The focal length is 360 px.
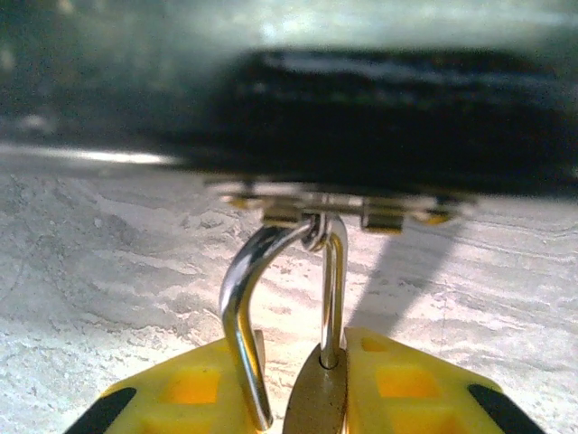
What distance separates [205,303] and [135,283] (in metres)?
0.02

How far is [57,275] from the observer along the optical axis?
0.365 feet

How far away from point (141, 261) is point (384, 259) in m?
0.07

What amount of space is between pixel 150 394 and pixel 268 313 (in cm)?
5.1

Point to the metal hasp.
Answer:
(307, 214)

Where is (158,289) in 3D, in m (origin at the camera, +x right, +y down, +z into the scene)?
(-0.042, 0.023, 0.110)

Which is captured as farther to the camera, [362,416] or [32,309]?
[32,309]

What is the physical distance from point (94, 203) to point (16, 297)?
0.131ft

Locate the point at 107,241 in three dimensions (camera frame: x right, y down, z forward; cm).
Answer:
(-5.8, 0.8, 11.0)

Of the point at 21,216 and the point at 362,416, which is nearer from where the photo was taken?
the point at 362,416

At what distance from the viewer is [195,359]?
0.07m

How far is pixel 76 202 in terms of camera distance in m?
0.11

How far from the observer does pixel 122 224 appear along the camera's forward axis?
0.360ft

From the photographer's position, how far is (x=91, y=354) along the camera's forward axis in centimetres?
11.2

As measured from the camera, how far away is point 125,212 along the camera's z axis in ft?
0.36

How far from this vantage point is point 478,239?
106mm

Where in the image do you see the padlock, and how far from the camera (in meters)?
(318, 398), 0.080 meters

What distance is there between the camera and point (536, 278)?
10.6cm

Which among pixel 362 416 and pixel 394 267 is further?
pixel 394 267
